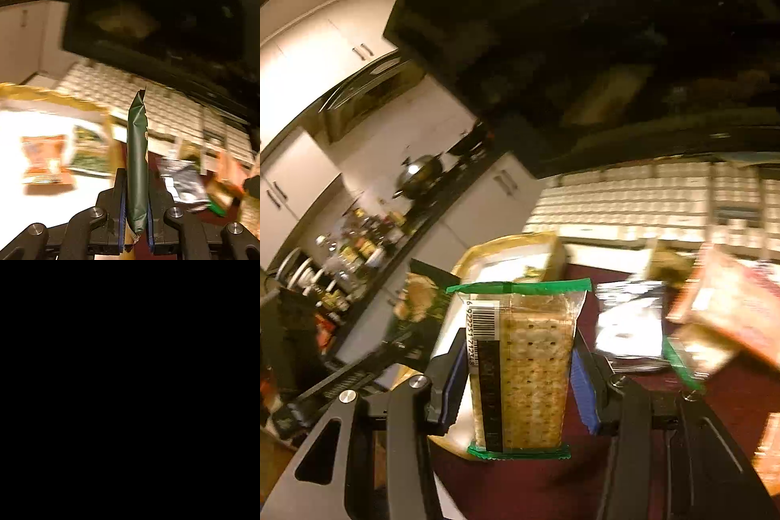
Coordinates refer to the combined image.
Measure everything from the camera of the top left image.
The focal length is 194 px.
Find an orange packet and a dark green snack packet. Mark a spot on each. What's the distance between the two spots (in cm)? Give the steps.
Orange packet: pixel (45, 159), depth ≈ 20.5 cm
Dark green snack packet: pixel (137, 157), depth ≈ 9.3 cm
Gap across the image ≈ 10.6 cm
Depth gap = 20.5 - 9.3 = 11.2 cm
Distance = √(gap across the image² + depth gap²) = √(10.6² + 11.2²) = 15.4 cm
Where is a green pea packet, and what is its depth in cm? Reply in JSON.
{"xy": [91, 153], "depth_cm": 24.7}
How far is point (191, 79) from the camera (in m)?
0.409
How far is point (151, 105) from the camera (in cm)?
36.8
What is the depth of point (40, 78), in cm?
162.9
